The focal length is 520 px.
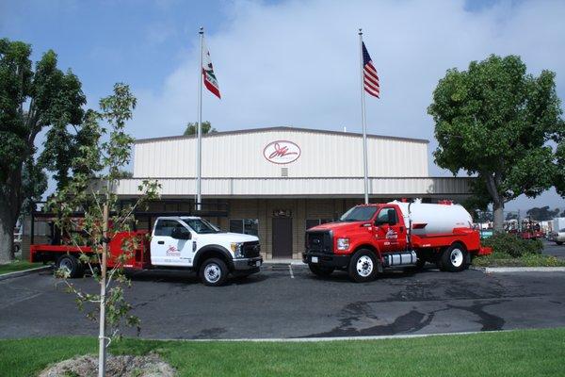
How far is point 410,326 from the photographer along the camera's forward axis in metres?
9.70

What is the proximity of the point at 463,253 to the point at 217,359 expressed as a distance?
13150 mm

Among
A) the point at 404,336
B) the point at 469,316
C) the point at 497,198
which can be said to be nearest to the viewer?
the point at 404,336

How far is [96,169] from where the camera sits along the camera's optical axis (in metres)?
6.36

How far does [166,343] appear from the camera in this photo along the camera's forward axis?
7574 millimetres

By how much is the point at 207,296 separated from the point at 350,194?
1252 cm

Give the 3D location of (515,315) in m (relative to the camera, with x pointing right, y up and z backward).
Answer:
(4.71, -2.56, -10.45)

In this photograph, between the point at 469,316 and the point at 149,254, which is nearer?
the point at 469,316

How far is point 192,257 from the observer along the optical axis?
15.1 meters

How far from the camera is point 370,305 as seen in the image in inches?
464

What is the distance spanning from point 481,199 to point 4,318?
19.5 meters

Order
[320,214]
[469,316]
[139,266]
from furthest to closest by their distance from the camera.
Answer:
[320,214] > [139,266] > [469,316]

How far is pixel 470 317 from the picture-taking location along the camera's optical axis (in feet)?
34.0

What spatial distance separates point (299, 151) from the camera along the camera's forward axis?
88.4 ft

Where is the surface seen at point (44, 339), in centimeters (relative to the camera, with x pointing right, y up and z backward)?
(-368, -234, -801)

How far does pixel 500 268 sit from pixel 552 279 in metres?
2.21

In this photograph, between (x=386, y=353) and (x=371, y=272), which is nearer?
(x=386, y=353)

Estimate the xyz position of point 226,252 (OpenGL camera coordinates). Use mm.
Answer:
(-1603, -1818, -14797)

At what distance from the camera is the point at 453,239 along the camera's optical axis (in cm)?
1750

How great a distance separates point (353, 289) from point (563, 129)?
12.5 metres

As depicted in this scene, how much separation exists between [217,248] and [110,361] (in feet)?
27.0

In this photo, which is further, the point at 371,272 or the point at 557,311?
the point at 371,272

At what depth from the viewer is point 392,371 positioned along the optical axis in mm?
5953
